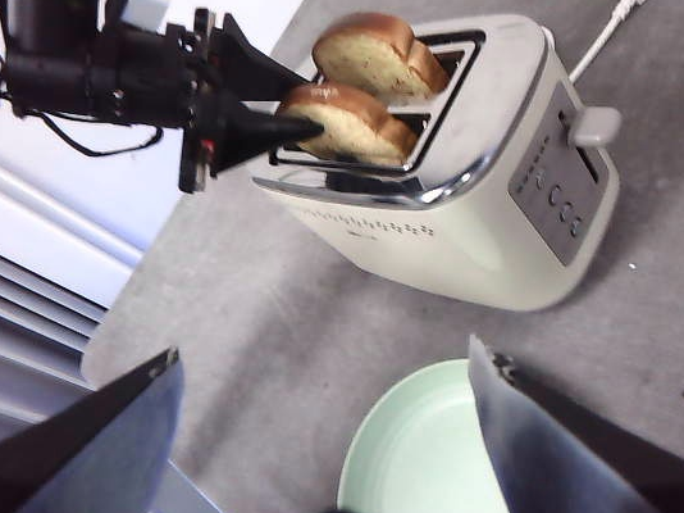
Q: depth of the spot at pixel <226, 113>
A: Roughly 36.4 centimeters.
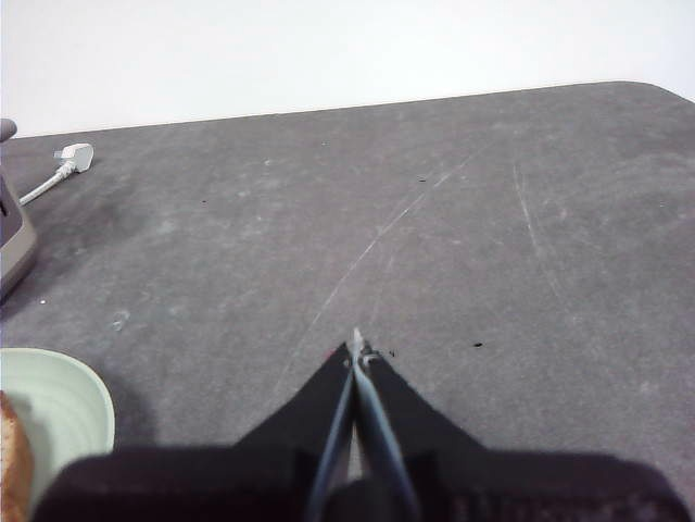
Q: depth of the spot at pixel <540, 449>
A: Roughly 23.8 centimeters.
